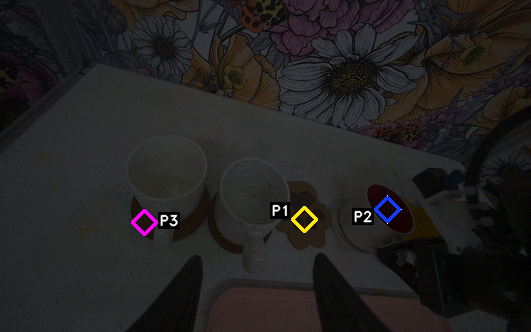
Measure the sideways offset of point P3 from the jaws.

left by 157 millimetres

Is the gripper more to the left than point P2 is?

yes

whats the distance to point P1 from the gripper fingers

about 264 millimetres

